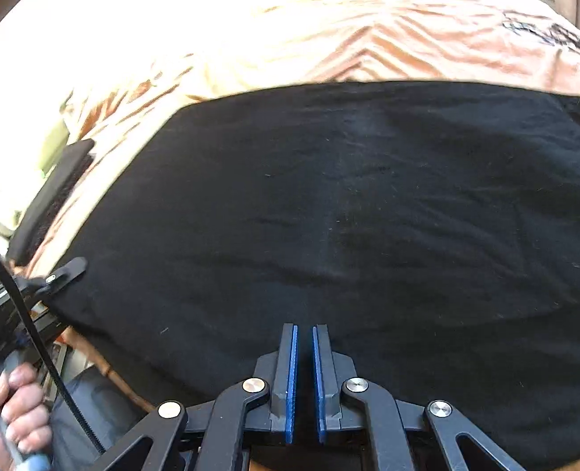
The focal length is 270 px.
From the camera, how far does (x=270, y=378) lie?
87 millimetres

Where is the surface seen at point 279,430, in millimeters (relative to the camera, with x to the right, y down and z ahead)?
(-4, 53, 64)

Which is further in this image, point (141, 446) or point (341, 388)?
point (341, 388)

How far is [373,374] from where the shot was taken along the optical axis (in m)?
0.116

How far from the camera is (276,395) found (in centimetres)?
7.6

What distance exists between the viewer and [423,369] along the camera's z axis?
11.0cm

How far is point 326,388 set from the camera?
7.7 centimetres

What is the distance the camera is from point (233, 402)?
7.1 centimetres

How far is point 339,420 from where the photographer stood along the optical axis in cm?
6.6

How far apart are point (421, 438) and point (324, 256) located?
0.111 meters

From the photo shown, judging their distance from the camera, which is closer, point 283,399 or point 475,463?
point 475,463

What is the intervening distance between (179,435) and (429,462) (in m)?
0.069

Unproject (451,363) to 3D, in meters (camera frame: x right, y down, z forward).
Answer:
(0.077, 0.059, 0.107)

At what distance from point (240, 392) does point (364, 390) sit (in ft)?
0.126

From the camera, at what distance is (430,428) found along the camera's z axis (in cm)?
5.7

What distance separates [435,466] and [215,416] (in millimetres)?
62

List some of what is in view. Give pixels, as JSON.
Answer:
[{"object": "black pants", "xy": [351, 229]}]
